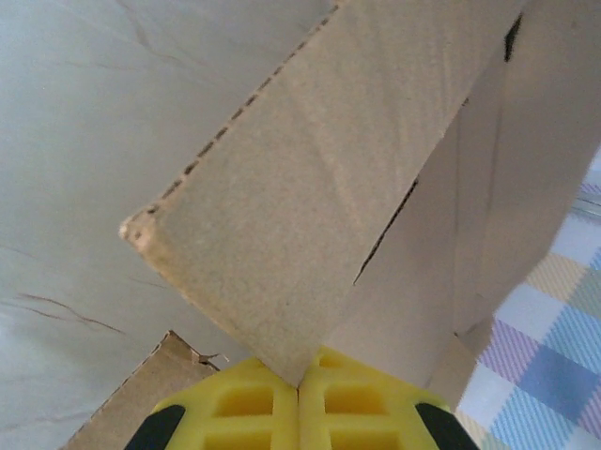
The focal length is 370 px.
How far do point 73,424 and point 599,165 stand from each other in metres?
0.839

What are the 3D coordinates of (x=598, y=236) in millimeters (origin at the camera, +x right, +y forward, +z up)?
(578, 694, -20)

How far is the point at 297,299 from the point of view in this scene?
0.077m

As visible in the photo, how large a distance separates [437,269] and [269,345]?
23.3cm

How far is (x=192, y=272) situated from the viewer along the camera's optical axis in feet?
0.195

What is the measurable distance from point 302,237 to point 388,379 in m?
0.033

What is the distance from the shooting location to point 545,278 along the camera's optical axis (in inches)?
27.04

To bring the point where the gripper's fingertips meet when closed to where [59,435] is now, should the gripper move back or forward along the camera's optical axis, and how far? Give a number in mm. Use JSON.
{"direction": "forward", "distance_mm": 17}

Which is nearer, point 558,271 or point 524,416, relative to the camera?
point 524,416

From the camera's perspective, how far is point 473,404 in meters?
0.614

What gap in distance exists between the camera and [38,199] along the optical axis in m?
0.081

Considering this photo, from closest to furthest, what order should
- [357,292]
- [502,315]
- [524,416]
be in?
[357,292], [524,416], [502,315]

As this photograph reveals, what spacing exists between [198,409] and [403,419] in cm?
3.4

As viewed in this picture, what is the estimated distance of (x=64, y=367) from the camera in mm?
102

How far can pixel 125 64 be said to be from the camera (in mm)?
82

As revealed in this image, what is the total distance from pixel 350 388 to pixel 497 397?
26.74 inches

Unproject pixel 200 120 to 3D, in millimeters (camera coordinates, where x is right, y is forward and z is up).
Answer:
(-26, 100, 29)

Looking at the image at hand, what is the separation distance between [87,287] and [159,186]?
0.033 m

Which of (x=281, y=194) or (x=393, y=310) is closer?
(x=281, y=194)

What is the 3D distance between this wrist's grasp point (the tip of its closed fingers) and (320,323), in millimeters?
17

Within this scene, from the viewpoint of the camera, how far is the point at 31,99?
73 mm

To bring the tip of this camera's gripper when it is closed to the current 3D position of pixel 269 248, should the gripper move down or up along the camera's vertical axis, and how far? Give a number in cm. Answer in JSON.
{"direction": "up", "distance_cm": 3.1}

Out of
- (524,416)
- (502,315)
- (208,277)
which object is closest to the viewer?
(208,277)

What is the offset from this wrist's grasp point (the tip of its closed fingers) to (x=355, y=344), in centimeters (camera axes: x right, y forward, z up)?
(3.7, 13.9, -3.9)

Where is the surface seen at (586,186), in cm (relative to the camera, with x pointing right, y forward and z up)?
(56.2, 70.4, 7.8)

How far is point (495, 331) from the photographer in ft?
2.185

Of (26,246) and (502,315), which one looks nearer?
(26,246)
